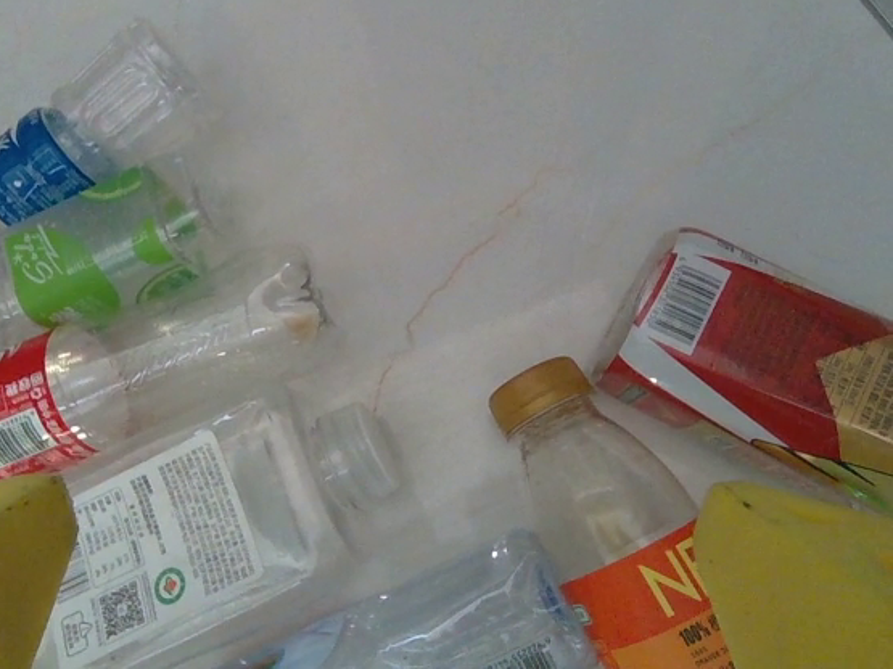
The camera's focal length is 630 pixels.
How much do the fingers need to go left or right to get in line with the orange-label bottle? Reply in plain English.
0.085 metres to the right, more or less.
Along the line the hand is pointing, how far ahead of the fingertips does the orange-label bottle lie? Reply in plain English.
I'd say 0.065 metres.
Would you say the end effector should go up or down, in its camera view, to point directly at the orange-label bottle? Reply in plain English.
Go down to aim at the orange-label bottle.
